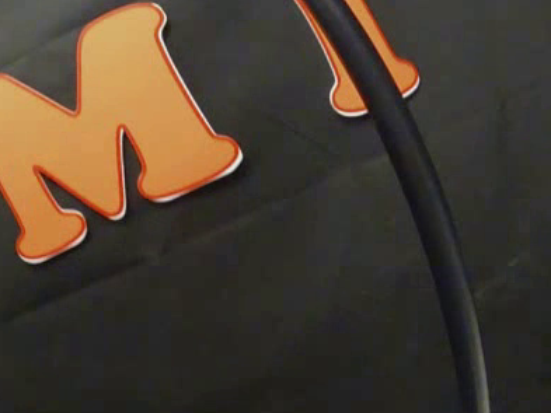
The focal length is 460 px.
- Give me the range from the camera to the spot at <111, 297>. In centimeters, please. Return JSON.
- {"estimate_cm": 65.9}
- hey which is further back, the spot at <203, 193> or the spot at <473, 207>
Return JSON.
- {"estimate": "spot at <473, 207>"}
- Let me know the depth of the spot at <38, 252>. In centimeters, please. Return JSON.
- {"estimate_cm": 60.4}
- How far away from the viewer does the spot at <104, 150> sit in centimeters? Return JSON.
- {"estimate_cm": 60.6}
- What's the camera depth reading for the spot at <366, 91> in centimeters? Return JSON.
- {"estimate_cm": 20.1}
- What's the distance to the spot at <232, 275> from the camera position in centimeters? Return JSON.
- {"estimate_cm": 68.8}
- Judging from the image, how far is the spot at <203, 193> from the spot at <366, 91> in centimeters? Return JSON.
- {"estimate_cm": 48.3}
